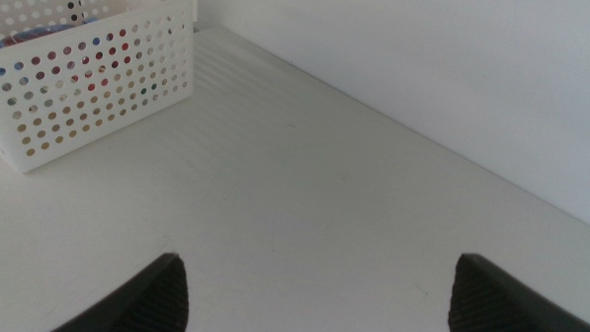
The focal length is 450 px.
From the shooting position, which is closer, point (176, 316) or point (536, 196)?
point (176, 316)

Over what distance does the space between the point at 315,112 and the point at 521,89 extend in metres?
0.255

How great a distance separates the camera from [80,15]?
616 millimetres

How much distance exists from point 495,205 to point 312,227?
21.5 centimetres

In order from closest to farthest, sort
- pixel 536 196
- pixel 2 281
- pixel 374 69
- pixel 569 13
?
pixel 2 281 < pixel 569 13 < pixel 536 196 < pixel 374 69

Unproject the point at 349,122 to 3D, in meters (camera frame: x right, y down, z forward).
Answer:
(0.074, -0.060, 0.609)

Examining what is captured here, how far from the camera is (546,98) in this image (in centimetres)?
46.7

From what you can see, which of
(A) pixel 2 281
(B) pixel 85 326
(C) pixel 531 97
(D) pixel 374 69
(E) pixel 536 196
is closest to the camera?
(B) pixel 85 326

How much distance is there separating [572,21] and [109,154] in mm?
500

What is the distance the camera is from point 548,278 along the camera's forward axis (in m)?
0.432

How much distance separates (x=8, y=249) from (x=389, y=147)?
0.428 metres

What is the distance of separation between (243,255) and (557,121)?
35.3cm

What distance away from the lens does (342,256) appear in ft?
1.429

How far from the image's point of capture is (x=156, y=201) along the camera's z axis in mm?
471

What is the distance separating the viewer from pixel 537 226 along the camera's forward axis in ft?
1.588

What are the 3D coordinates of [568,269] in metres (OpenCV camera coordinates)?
(0.271, 0.102, 0.442)

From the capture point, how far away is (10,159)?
45.7 cm

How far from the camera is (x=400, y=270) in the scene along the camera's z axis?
1.404ft

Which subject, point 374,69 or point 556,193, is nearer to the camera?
point 556,193

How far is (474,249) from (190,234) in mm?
286

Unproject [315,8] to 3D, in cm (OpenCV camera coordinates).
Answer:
(2.9, -22.3, 63.2)

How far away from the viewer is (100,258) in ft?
1.358

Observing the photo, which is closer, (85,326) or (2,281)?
(85,326)
